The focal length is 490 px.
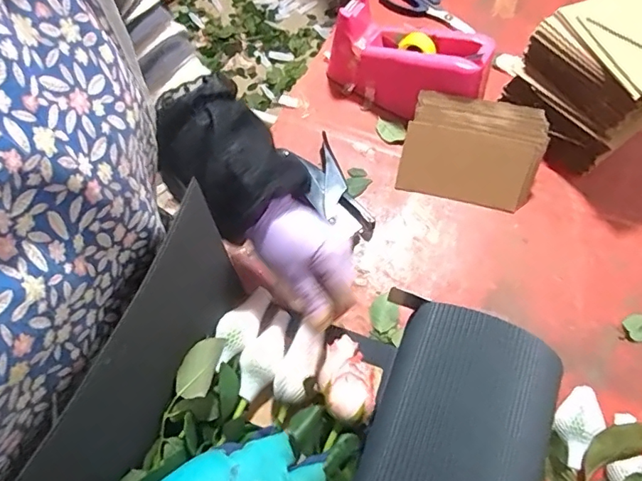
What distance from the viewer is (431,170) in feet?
1.88

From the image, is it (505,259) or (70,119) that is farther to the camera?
(505,259)

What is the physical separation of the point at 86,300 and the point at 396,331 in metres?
0.32

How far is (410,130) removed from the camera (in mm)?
564

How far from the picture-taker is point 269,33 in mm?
1717

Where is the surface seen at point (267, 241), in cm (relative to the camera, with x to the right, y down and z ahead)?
(-4.3, 0.0, 39.4)

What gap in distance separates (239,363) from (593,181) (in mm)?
447

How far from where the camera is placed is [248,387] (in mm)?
402

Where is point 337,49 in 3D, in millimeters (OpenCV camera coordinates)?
(20, -247, 636)

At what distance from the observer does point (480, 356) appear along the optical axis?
30.6 cm

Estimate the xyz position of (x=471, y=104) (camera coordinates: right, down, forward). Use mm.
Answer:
(165, -152, 551)

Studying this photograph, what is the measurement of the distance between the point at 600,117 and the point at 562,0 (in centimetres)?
29.3

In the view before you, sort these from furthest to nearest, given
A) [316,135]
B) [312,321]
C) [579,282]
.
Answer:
1. [316,135]
2. [579,282]
3. [312,321]

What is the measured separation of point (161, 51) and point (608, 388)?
1.655ft

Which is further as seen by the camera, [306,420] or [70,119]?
[306,420]

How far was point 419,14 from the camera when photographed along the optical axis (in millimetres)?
703

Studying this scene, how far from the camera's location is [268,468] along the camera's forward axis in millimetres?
334

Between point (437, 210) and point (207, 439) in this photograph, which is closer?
point (207, 439)

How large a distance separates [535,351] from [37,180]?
0.946 ft

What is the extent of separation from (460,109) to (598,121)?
141 millimetres

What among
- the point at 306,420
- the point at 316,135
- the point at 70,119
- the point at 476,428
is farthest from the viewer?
the point at 316,135

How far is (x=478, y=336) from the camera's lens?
1.016ft

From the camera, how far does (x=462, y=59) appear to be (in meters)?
0.54
